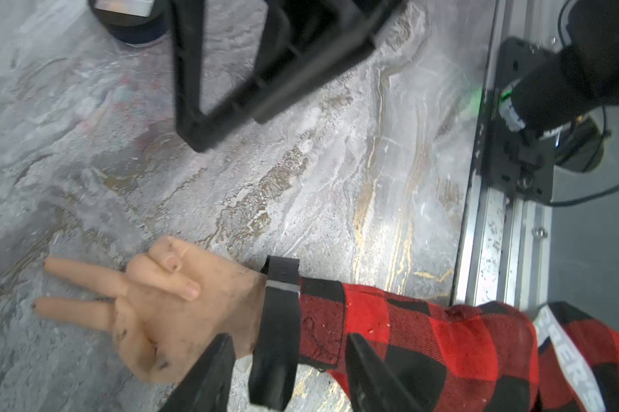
Compute the distance along the gripper's forward axis from the finger tips to the red plaid sleeve at pixel (461,354).

About 4.0 cm

Is the red plaid sleeve at pixel (461,354) to your left, gripper-wise? True or false?

False

In this wrist-cam shot, should you move up or down to point straight at the red plaid sleeve at pixel (461,354)?

Down

